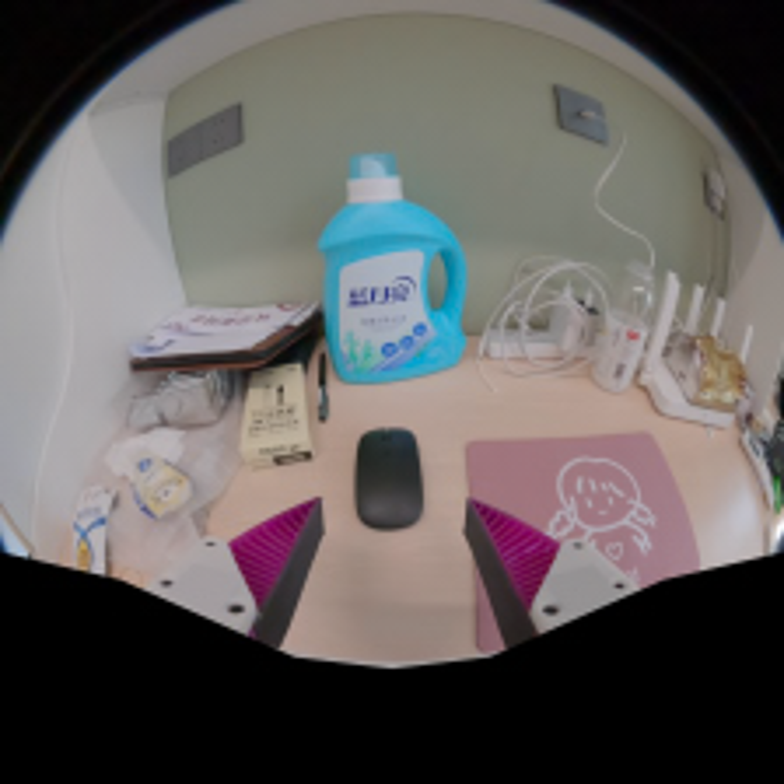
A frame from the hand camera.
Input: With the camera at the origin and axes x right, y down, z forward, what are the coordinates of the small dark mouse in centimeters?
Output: (-0.5, 6.0, 26.3)
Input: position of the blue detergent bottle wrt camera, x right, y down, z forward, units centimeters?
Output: (-1.3, -14.5, 29.3)
